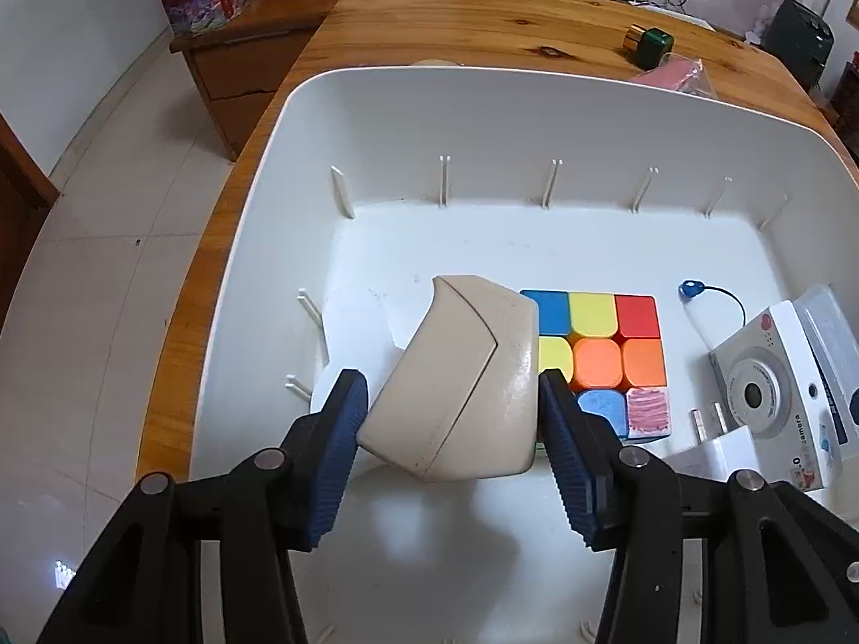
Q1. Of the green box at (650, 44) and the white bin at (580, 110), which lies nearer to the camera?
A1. the white bin

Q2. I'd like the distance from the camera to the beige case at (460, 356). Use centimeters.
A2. 10.6 centimeters

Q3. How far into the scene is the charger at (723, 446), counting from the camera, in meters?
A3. 0.120 meters

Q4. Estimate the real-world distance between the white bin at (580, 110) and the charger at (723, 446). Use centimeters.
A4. 16.1 centimeters

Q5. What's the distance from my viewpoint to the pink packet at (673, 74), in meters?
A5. 0.268 meters

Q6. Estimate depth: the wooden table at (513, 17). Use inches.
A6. 14.7 inches

